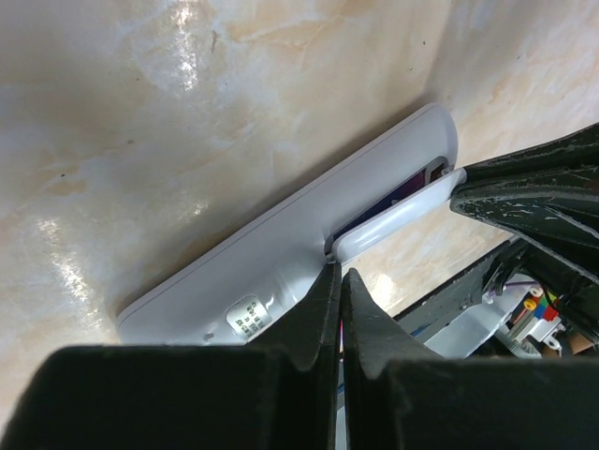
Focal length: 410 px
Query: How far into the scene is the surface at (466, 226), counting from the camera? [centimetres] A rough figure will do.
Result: 30 cm.
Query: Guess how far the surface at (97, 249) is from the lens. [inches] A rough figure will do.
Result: 4 in.
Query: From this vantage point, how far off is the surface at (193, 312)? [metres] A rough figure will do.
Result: 0.13 m.
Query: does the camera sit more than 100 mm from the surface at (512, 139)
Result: Yes.
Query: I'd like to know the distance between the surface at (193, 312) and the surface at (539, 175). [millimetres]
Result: 122 mm.
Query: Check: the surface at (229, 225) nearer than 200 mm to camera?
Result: Yes.
